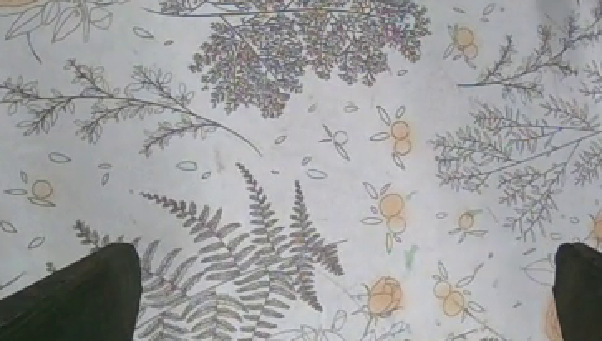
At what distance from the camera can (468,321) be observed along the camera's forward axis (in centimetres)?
35.8

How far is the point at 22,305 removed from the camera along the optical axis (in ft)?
0.357

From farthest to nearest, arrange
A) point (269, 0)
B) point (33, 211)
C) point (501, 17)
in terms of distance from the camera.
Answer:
point (501, 17) → point (269, 0) → point (33, 211)

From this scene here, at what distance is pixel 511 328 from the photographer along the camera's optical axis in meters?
0.366

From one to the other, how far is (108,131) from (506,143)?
197 millimetres

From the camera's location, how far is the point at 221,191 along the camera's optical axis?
318mm

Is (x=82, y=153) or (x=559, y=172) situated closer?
(x=82, y=153)

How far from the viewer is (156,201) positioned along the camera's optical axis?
12.18 inches

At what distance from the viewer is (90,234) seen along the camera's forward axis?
301 mm

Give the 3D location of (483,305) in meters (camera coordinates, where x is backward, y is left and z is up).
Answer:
(-0.361, -0.094, -0.069)

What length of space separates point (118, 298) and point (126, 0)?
196 mm

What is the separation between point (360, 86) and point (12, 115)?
152 millimetres

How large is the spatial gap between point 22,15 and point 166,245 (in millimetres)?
110

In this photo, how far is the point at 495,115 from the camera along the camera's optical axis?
1.193ft

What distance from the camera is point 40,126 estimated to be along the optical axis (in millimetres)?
295

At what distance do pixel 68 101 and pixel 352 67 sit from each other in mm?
127

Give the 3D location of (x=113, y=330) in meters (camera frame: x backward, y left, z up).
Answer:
(-0.135, 0.034, -0.029)

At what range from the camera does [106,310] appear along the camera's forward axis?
0.132 metres

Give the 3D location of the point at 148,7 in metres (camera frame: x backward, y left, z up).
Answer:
(-0.309, 0.064, 0.070)

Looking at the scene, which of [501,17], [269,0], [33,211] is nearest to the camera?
[33,211]

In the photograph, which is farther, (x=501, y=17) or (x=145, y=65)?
(x=501, y=17)

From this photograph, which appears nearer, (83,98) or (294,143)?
(83,98)

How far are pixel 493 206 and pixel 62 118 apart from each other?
0.691 feet
